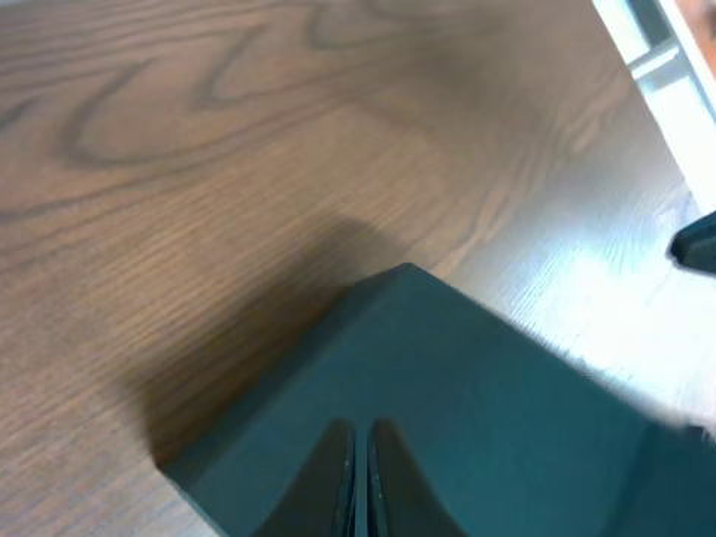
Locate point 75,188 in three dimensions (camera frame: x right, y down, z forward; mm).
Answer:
(-188, -53, 321)

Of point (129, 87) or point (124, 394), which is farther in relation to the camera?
point (129, 87)

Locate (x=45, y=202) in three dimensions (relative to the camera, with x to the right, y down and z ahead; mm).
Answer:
(-201, -43, 310)

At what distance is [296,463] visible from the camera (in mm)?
275

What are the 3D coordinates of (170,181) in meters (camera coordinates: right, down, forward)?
(-0.137, -0.064, 0.355)

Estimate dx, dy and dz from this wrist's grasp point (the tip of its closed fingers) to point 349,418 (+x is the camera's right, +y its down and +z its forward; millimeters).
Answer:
(-4, 58, 202)

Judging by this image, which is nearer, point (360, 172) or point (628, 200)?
point (360, 172)

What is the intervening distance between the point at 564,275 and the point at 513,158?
151mm

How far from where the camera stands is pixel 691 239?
0.216 m

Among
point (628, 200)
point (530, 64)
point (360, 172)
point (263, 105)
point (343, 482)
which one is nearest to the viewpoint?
point (343, 482)

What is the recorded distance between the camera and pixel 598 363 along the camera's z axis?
1.888 feet

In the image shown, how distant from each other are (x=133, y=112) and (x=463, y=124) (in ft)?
1.109

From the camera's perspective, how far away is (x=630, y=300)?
0.638m

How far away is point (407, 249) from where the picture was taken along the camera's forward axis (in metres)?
0.458

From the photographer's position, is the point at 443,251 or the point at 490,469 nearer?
the point at 490,469

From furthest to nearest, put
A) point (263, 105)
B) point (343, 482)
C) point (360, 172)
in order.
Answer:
1. point (360, 172)
2. point (263, 105)
3. point (343, 482)

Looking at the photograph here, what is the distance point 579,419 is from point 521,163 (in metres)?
0.344

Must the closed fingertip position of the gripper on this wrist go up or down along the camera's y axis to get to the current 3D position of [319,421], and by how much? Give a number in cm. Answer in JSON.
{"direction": "down", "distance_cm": 5.7}

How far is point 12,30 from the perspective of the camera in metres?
0.322

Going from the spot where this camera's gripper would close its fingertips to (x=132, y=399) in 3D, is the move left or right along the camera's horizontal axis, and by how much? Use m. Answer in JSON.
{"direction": "left", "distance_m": 0.146}

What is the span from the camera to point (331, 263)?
0.412 meters

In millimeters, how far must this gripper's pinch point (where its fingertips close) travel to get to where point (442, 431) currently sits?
237

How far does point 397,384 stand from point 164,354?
6.25 inches

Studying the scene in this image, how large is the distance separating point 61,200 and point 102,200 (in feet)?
0.078

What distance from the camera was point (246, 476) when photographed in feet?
0.852

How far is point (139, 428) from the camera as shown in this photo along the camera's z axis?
1.021ft

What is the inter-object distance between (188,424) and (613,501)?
0.277m
